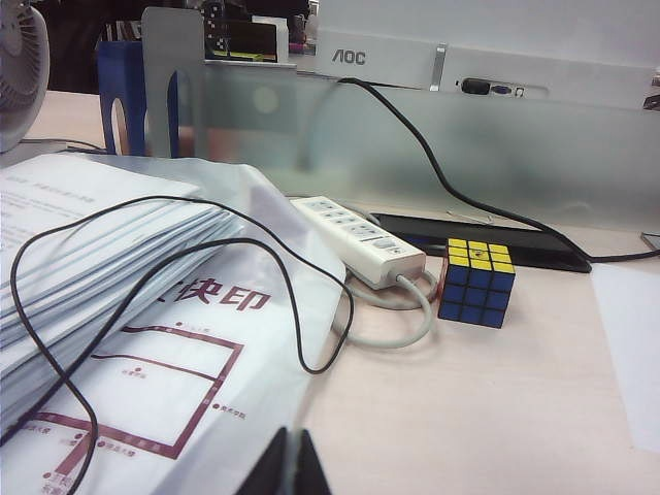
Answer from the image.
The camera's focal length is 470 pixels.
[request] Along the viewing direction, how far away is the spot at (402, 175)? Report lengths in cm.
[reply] 67.2 cm
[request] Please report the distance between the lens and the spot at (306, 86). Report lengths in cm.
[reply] 62.5 cm
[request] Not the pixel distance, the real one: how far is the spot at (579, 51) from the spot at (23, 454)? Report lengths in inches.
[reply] 31.5 in
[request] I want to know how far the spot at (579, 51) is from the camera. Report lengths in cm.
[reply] 69.8 cm
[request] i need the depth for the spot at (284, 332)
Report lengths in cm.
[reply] 35.5 cm
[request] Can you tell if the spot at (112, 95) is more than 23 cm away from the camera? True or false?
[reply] true
